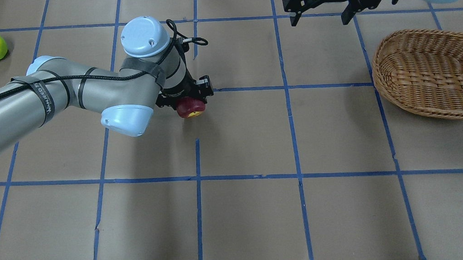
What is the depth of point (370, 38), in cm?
92.1
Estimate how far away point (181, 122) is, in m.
0.852
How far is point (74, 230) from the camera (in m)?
0.749
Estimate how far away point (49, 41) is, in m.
0.983
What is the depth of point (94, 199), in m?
0.778
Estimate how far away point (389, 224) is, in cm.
72.1
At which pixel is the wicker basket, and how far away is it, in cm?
(431, 72), 84.9 cm
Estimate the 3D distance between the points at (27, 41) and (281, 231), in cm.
89.6
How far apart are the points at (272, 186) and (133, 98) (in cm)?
44.2
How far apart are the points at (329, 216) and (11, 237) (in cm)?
74.7
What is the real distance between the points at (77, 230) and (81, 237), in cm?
2.0
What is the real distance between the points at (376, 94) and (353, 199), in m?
0.288
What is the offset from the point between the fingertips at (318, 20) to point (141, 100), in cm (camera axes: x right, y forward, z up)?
-30.7, -5.3, -14.3
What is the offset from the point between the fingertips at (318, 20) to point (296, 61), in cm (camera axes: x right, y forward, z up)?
7.4, 33.4, -3.8
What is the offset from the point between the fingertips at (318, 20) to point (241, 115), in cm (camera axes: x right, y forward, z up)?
-9.3, 27.5, -18.7
